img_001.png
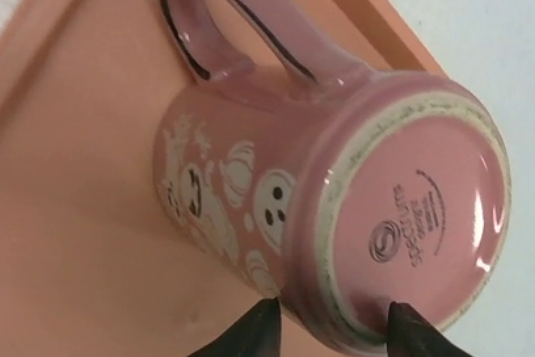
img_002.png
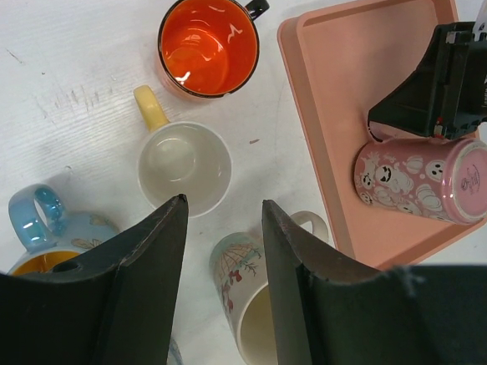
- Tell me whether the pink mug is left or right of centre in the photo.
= right
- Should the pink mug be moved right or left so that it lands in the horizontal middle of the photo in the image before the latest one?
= left
